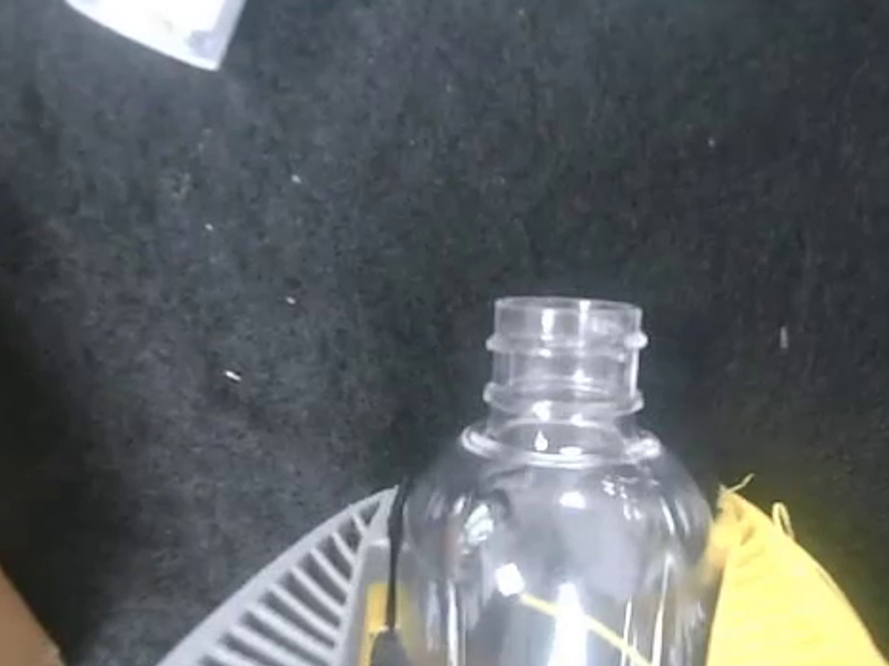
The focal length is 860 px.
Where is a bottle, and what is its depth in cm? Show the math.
Position in the image: (550, 552)
Endpoints: (395, 581), (702, 583)
Span in the image = sqrt((702 - 395)^2 + (583 - 581)^2) = 307 px
True span ≈ 3.9 cm
Depth = focal length * true span / span in the image = 860 * 3.9 / 307 = 10.9 cm
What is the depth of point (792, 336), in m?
0.128
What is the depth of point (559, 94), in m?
0.122
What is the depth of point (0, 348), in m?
0.131
